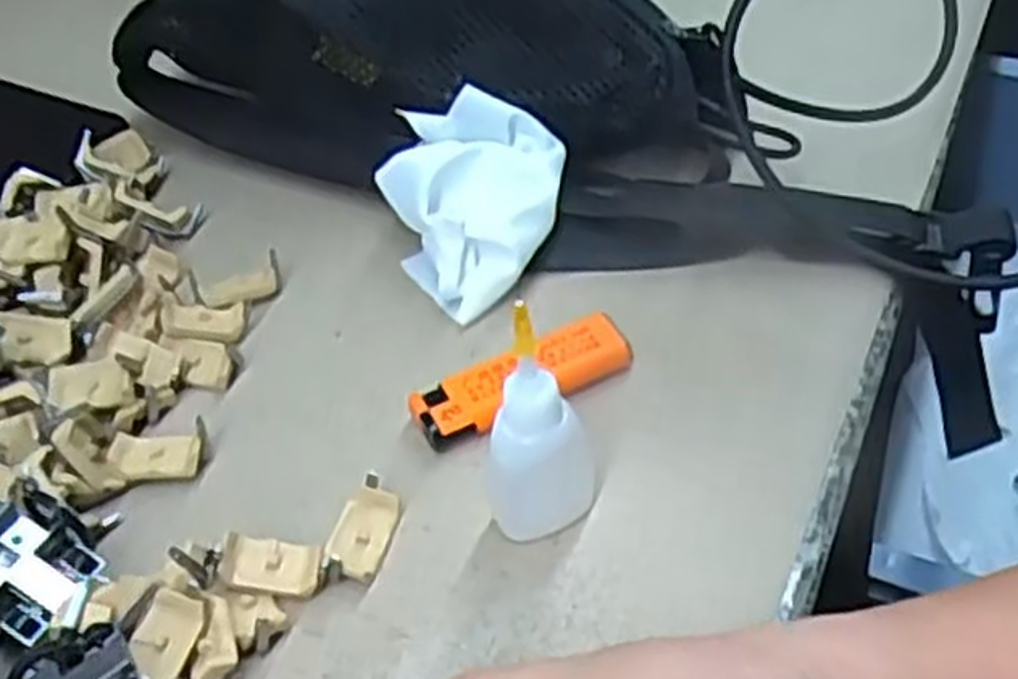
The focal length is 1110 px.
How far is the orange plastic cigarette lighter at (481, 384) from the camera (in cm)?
40.0
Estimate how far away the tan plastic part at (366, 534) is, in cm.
36.6
